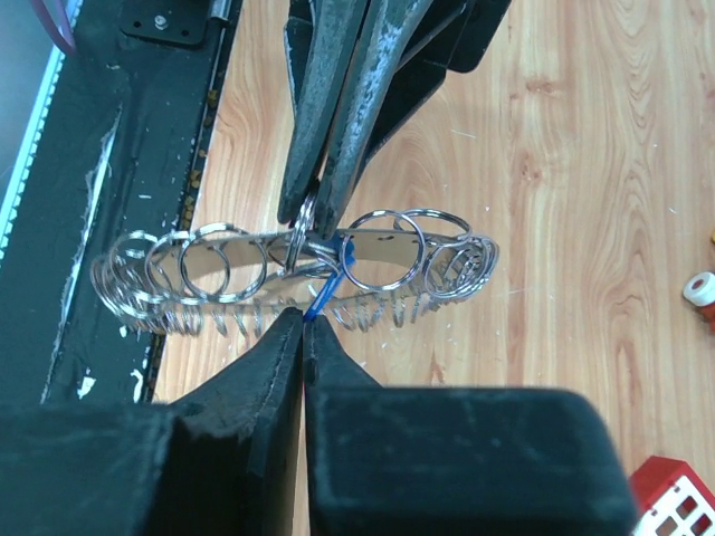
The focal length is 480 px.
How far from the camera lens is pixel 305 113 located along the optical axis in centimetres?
9.7

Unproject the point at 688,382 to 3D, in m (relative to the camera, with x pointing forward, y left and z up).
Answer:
(0.406, -0.268, -0.093)

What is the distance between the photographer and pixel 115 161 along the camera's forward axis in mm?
362

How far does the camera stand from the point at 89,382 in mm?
322

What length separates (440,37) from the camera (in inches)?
5.57

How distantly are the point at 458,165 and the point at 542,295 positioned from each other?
128mm

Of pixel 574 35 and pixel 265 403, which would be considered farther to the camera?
pixel 574 35

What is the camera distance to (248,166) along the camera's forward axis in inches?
15.06

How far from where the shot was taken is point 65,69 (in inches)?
14.61

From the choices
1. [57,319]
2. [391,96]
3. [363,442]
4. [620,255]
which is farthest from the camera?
[620,255]

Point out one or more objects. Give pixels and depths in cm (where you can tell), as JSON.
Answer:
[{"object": "bench", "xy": [582, 168], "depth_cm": 43.9}, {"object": "keyring", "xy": [228, 267]}, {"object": "slim blue key", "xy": [324, 290]}]

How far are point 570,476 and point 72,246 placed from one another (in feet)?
1.256

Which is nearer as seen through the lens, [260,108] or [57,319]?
[57,319]

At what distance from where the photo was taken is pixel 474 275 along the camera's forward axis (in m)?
0.158

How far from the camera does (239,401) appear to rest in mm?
78

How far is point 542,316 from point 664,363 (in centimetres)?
10.8

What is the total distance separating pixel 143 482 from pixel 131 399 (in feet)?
1.105

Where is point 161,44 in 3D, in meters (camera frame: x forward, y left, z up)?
(0.392, 0.166, 0.190)
